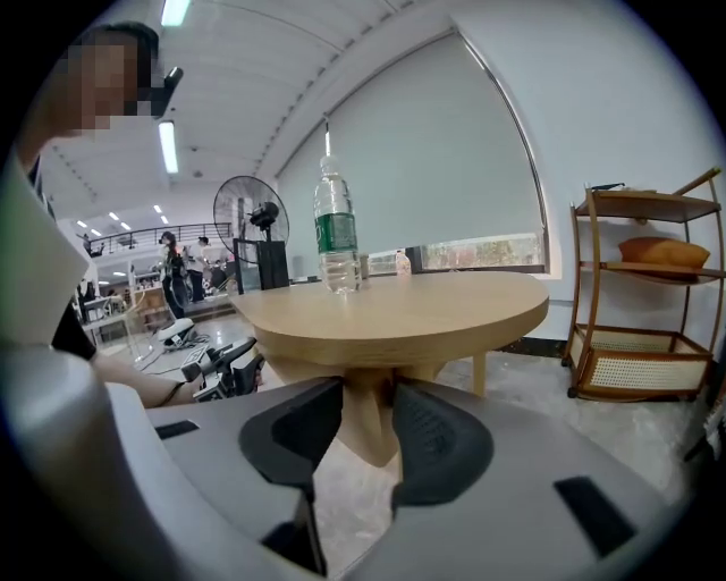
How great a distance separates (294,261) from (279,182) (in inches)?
73.55

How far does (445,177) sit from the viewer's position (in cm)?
109.4

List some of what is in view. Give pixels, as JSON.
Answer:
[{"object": "tapered table leg", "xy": [370, 426]}]

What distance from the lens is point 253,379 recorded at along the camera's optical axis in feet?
1.096

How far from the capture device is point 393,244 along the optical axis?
4.969 ft

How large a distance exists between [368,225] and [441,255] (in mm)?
792

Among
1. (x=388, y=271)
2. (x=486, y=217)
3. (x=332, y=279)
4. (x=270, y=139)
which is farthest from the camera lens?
(x=270, y=139)

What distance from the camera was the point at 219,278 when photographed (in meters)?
3.743

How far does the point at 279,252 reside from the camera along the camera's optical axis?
2364mm

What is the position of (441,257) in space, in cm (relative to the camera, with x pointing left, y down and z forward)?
(-58.8, -24.5, 129.6)

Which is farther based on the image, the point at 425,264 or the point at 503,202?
the point at 425,264

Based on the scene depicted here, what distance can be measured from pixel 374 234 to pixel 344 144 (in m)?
1.254

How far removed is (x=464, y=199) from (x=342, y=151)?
5.227ft

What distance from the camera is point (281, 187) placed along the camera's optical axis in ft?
10.008

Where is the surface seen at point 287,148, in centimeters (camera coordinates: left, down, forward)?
(144.1, -251.7, 242.9)

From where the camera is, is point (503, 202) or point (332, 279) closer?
point (332, 279)

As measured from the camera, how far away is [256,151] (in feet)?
8.539

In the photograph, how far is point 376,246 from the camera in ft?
5.414
